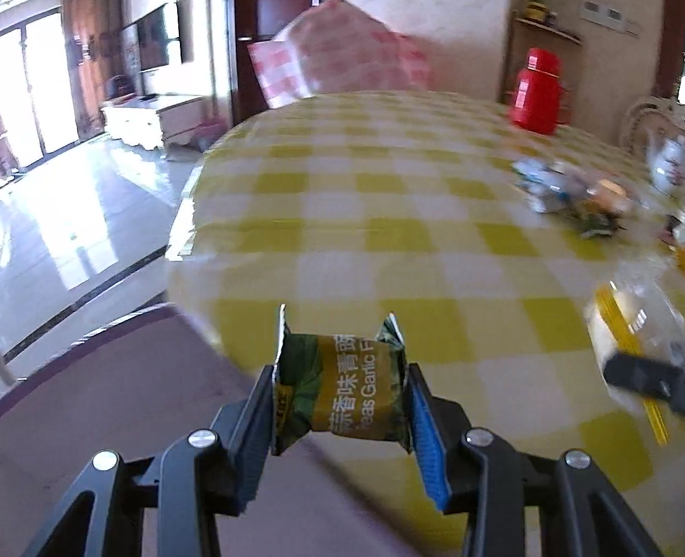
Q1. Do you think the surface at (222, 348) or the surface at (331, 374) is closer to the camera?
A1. The surface at (331, 374) sits closer.

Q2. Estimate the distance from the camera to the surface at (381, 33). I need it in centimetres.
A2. Approximately 119.1 centimeters.

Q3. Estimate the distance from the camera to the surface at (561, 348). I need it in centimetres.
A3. Around 20.5 centimeters.

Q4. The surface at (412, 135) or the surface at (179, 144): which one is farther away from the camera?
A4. Farther: the surface at (179, 144)

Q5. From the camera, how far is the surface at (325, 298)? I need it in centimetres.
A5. Estimated at 23.7 centimeters.

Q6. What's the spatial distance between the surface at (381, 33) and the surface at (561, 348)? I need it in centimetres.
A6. Looks like 148.5 centimeters.

